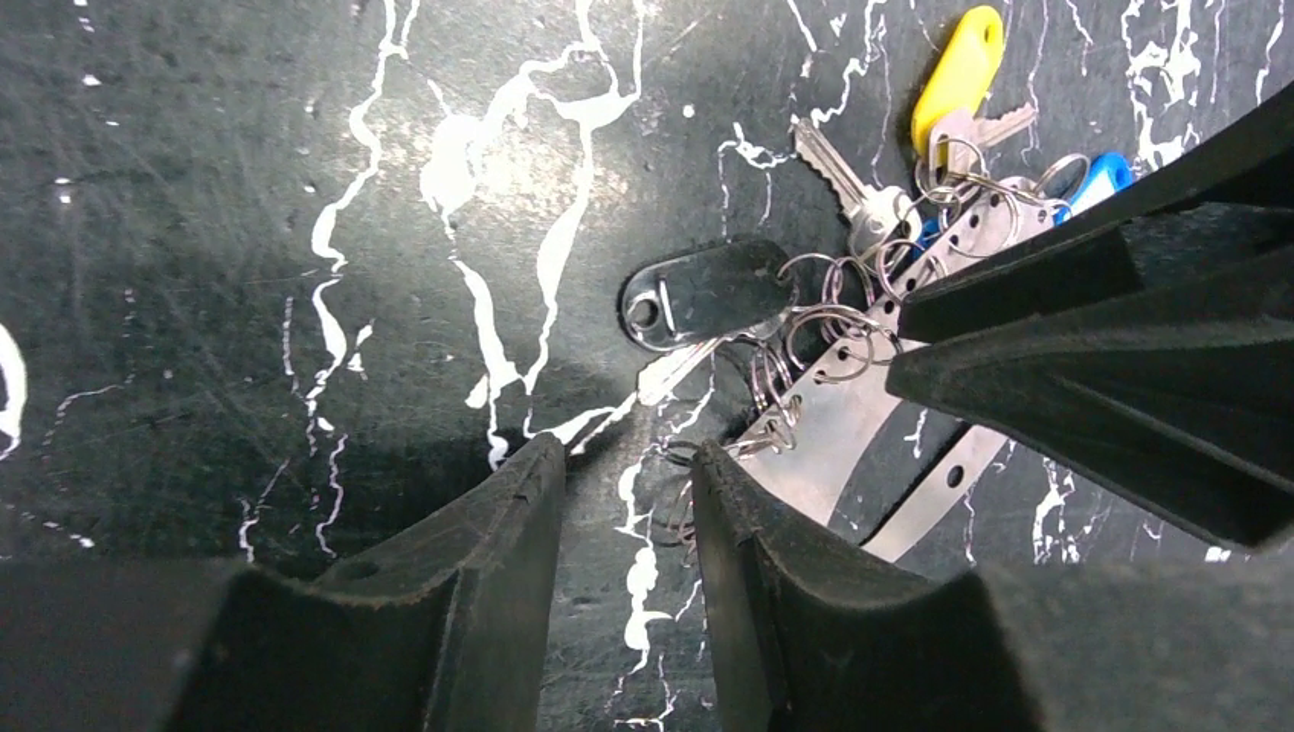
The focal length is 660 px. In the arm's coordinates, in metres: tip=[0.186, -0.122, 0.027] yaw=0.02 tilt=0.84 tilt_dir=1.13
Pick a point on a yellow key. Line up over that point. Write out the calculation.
Yellow key: at (963, 75)
Spot straight below the gripper: (599, 437)
Error right in the picture ~ 0.111 m
Error up in the picture ~ 0.097 m
Picture right, in the arm's axes = (cos(yaw), sin(yaw)) = (cos(0.02), sin(0.02)) = (1.000, 0.020)
Picture up, in the arm's axes = (-sin(yaw), cos(yaw)) = (-0.020, 1.000)
Move = error right * picture right + error up * picture up = 0.111 * (1.000, 0.020) + 0.097 * (-0.020, 1.000) = (0.109, 0.099) m
Goal = tip + move = (0.186, -0.122) + (0.109, 0.099) = (0.295, -0.023) m
Length of the move = sqrt(0.109**2 + 0.099**2) = 0.147 m
Lined up to begin with (within 0.02 m)? 0.147 >= 0.02, so no
